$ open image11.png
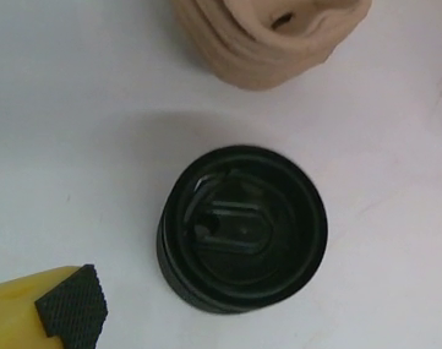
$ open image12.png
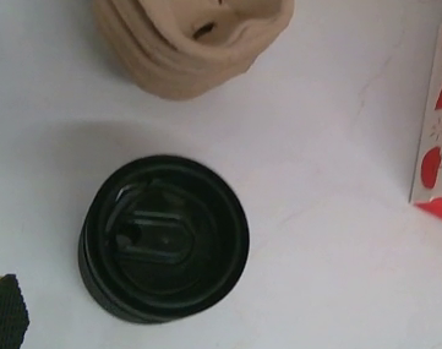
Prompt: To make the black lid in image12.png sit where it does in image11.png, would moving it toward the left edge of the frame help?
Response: no

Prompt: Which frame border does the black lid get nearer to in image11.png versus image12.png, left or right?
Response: right

